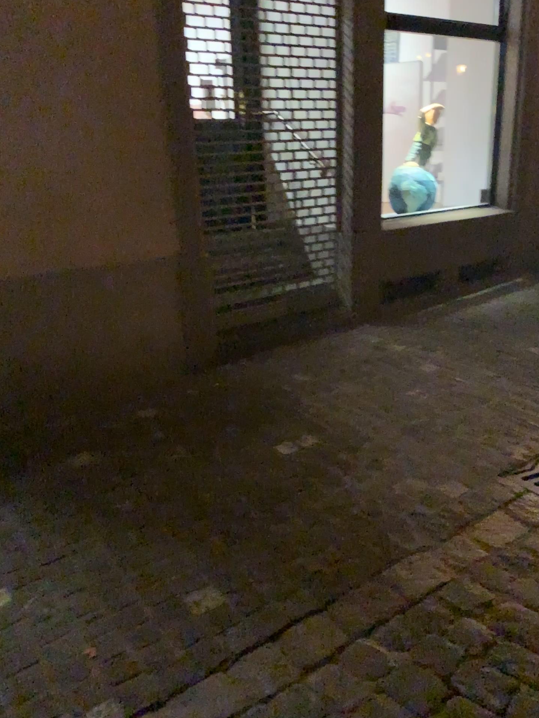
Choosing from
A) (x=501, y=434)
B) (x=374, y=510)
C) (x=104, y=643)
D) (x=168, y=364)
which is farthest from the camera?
(x=168, y=364)

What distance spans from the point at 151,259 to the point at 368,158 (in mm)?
1700

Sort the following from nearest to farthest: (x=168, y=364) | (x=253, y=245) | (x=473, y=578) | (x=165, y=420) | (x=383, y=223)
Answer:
(x=473, y=578) → (x=165, y=420) → (x=168, y=364) → (x=253, y=245) → (x=383, y=223)

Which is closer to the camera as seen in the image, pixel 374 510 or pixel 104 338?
pixel 374 510

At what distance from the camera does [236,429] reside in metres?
2.98

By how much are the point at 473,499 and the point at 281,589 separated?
2.86 ft

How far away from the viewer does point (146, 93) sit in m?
3.11

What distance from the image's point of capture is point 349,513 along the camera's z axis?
231cm

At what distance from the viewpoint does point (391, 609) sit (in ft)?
6.13

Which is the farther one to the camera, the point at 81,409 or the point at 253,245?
the point at 253,245

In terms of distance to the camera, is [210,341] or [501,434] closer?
[501,434]

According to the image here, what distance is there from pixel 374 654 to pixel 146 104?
2762 mm

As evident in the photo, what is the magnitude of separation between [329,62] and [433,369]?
7.17 ft

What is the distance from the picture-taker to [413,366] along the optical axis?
353 centimetres

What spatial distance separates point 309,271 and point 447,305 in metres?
1.17

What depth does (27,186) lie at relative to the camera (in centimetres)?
288

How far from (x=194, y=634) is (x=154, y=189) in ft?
7.61

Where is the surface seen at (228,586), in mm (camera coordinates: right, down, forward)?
(-138, 757, 2003)

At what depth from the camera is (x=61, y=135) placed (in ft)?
9.57

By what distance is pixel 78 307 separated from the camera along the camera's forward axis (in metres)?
3.18

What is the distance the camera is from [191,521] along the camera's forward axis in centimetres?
232

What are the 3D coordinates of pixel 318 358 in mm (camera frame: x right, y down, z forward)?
(305, -4, 3757)

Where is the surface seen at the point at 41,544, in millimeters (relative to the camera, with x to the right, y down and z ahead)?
(-850, 692, 2245)
